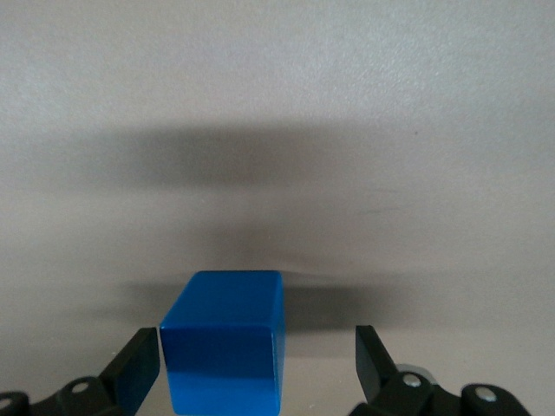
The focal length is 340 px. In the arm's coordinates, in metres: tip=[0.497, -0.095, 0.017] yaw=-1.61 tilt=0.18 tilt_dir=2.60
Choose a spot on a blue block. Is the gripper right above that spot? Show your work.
Blue block: at (223, 341)
Going straight down, the gripper lands at: (257, 331)
Error right in the image ~ -0.010 m
Error up in the image ~ 0.014 m (measured parallel to the ground, though from here the point appears below the landing spot)
Image right, in the arm's axes = (cos(yaw), sin(yaw)) = (cos(-1.61), sin(-1.61)) = (-0.039, -0.999)
Image up, in the arm's axes = (-sin(yaw), cos(yaw)) = (0.999, -0.039)
Move = error right * image right + error up * image up = -0.010 * (-0.039, -0.999) + 0.014 * (0.999, -0.039) = (0.014, 0.009) m
New position = tip + move = (0.497, -0.095) + (0.014, 0.009) = (0.511, -0.086) m
Distance to move = sqrt(0.014**2 + 0.009**2) = 0.017 m
Lined up (within 0.02 m)? 0.017 < 0.02, so yes
